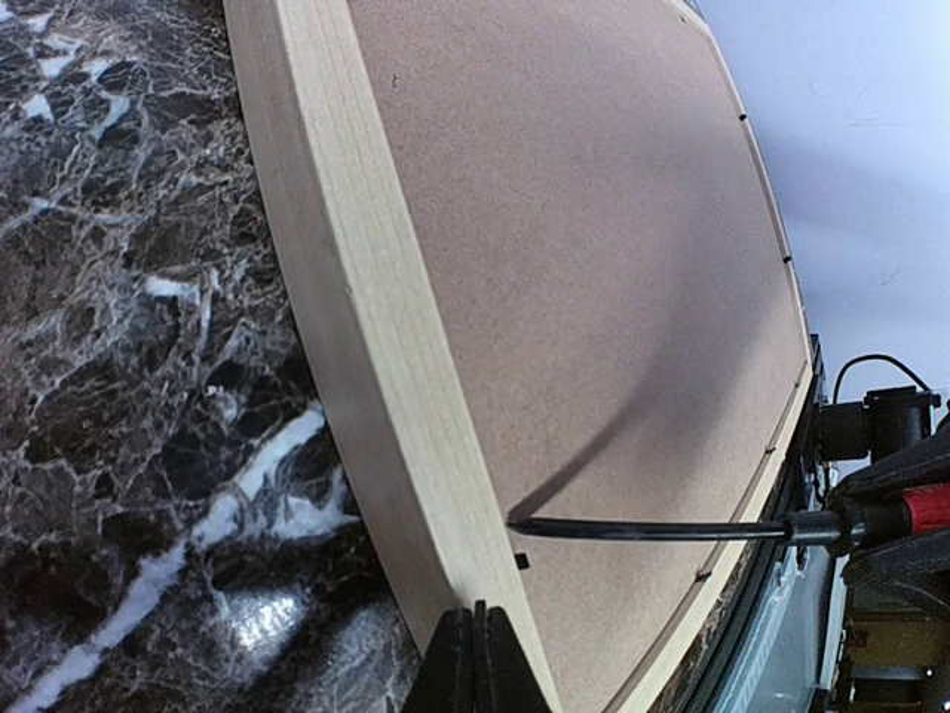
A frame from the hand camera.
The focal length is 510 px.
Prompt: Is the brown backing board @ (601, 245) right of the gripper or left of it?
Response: Going by the photo, right.

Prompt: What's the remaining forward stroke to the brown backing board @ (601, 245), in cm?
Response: It's 9.9 centimeters.

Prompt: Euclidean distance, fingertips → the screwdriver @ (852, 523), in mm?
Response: Roughly 98 millimeters.

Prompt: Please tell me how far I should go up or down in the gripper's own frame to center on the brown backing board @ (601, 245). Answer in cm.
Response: The gripper should go 5.6 centimeters up.

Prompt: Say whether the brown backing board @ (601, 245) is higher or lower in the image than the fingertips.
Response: The brown backing board @ (601, 245) is higher in the image.

